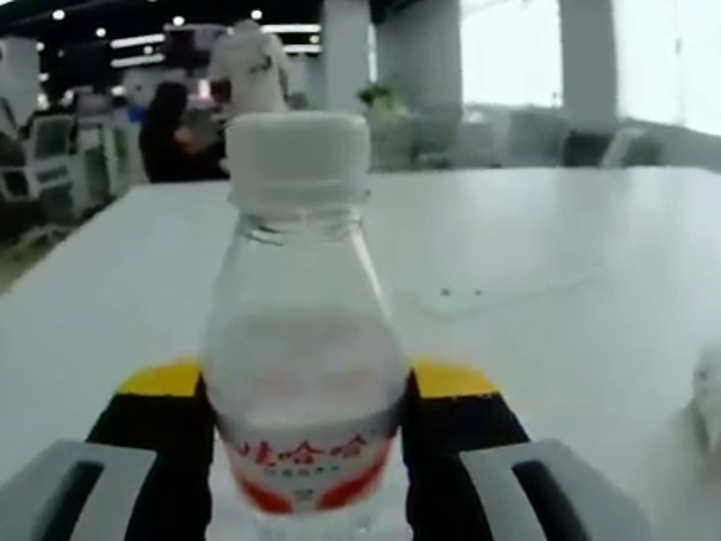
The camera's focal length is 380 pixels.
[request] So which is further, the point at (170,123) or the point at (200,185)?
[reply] point at (170,123)
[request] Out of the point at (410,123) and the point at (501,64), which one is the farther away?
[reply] point at (501,64)
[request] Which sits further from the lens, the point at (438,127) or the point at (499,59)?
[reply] point at (499,59)
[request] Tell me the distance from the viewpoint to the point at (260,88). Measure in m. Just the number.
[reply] 2.1
